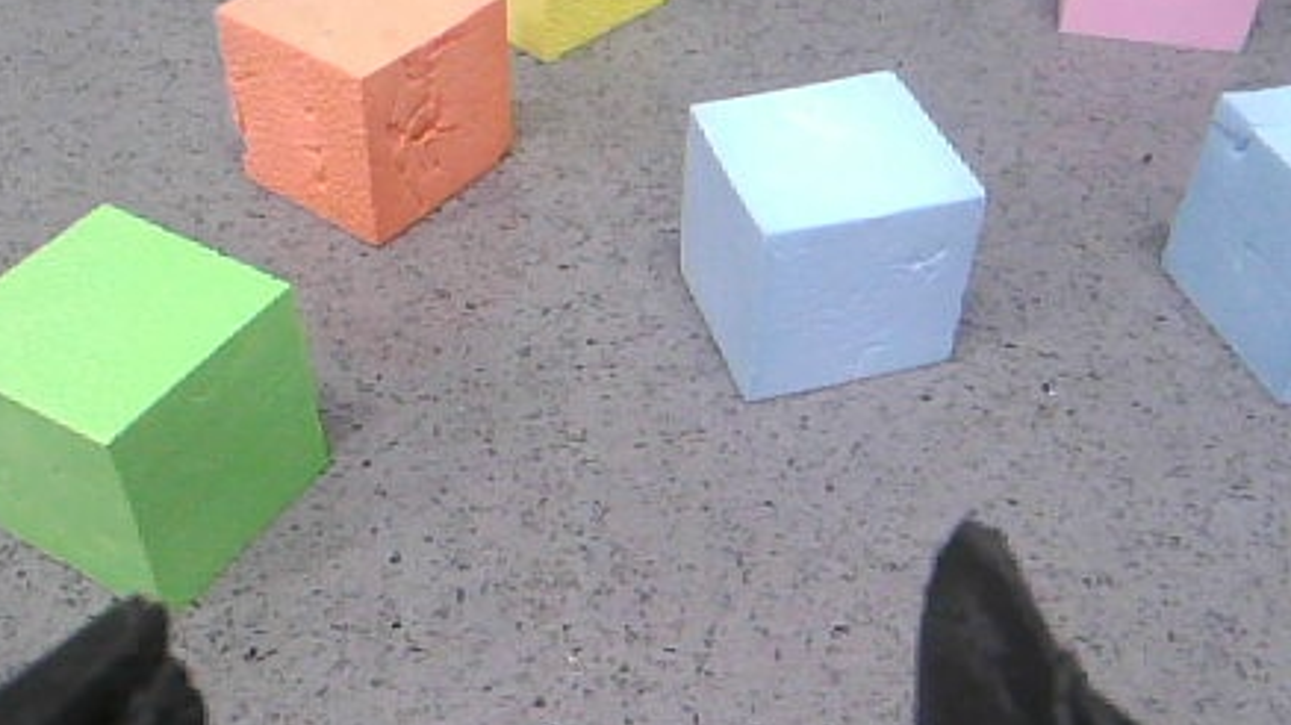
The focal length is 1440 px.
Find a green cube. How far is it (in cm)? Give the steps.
Position in the image: (125, 387)
Endpoints: (35, 255), (244, 547)
Apparent size = sqrt((244 - 35)**2 + (547 - 255)**2) = 359 px
Physical size ~ 8.4 cm
Depth = focal length * physical size / apparent size = 1440 * 8.4 / 359 = 33.7 cm
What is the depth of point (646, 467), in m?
0.374
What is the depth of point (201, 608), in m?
0.343
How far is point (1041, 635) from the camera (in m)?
0.101
